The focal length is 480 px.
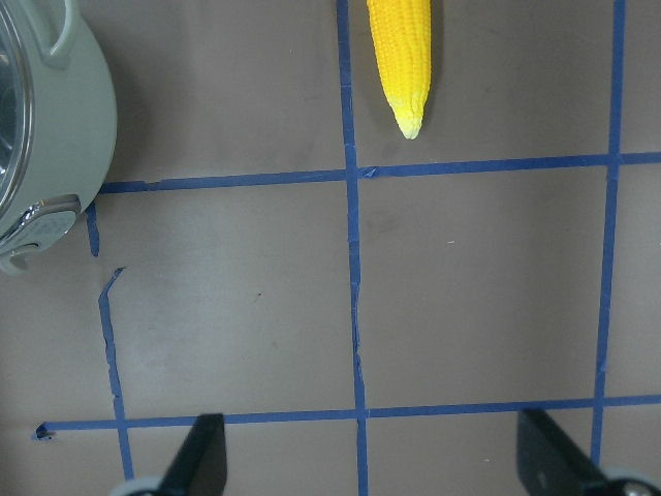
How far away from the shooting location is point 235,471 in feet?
1.627

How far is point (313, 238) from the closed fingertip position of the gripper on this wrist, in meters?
0.296

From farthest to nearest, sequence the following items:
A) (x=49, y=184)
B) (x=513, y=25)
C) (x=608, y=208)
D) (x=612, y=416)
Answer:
1. (x=612, y=416)
2. (x=608, y=208)
3. (x=513, y=25)
4. (x=49, y=184)

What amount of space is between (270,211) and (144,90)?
153 millimetres

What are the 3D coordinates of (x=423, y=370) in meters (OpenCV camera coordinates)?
(0.090, 0.119, 0.471)

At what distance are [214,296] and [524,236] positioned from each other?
0.296 meters

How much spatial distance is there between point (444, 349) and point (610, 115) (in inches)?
10.21

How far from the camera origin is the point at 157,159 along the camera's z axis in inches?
17.11

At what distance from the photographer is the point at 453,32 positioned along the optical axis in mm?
410

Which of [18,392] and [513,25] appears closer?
[513,25]

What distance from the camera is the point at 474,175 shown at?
0.433m

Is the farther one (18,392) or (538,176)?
(18,392)

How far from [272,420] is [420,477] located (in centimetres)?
16.5

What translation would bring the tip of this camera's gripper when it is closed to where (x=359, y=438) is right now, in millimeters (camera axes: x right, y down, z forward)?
(16, 134, 326)

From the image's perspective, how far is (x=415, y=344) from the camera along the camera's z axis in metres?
0.466

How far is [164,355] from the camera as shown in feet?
1.547

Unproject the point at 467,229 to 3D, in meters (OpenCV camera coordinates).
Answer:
(0.125, -0.018, 0.443)

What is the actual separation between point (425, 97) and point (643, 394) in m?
0.364

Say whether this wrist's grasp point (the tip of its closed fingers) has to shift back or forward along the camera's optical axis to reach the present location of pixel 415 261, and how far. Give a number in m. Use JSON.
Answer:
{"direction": "forward", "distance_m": 0.289}

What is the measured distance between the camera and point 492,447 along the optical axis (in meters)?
0.486

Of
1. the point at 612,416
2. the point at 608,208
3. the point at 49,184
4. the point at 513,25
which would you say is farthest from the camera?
the point at 612,416

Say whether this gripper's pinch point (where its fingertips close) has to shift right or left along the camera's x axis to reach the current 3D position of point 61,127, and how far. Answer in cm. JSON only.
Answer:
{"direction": "left", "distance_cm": 20.2}

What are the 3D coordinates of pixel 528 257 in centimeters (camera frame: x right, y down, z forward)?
(18.3, 0.8, 44.7)

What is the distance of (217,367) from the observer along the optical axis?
47.3 centimetres

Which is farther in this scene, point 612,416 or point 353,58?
point 612,416

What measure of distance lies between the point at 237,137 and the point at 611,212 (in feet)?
1.140

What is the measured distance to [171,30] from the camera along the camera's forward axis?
1.355ft
